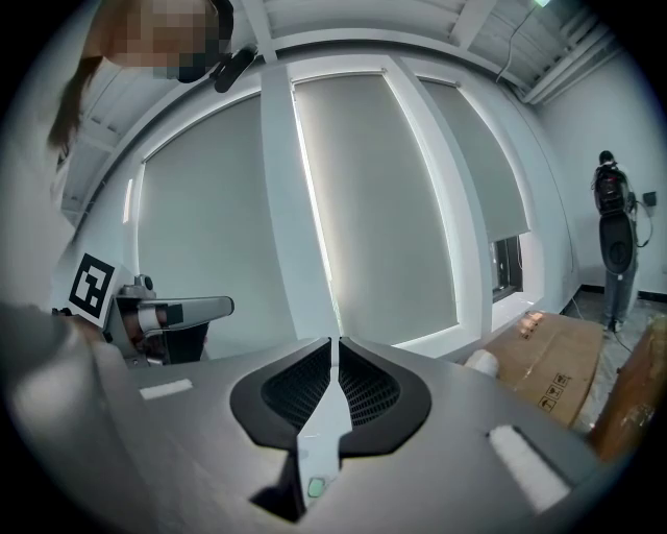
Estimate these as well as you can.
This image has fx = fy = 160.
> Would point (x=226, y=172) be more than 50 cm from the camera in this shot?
yep
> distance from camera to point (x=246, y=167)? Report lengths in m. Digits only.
0.839
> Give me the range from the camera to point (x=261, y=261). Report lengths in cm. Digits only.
85.3
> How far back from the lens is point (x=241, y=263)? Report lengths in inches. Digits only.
33.6
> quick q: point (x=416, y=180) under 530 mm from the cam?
nope
